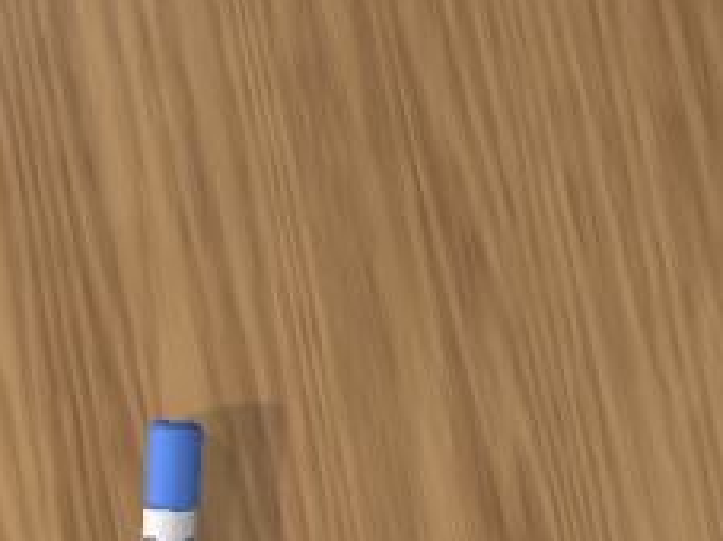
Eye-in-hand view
The surface at (453,138): more than 32 centimeters from the lens or not? Answer: no
Guess how far the surface at (667,138) is from the lens. Answer in cm. No need to be exact. Just the number. Answer: 22
The surface at (447,112) closer than 17 centimeters to the lens? Answer: no
The surface at (667,138) and the surface at (453,138): distance in cm? No need to be exact. Just the number. Answer: 3
Quick one: depth of the surface at (119,147) in cm? No need to be exact. Just the number. Answer: 23
What distance is the surface at (539,307) from the camera at in cm? No need to be exact. Just the number. Answer: 22
What is the Euclidean distance between the surface at (119,147) and the surface at (447,112) in cm? No need to be exact. Just the number. Answer: 6
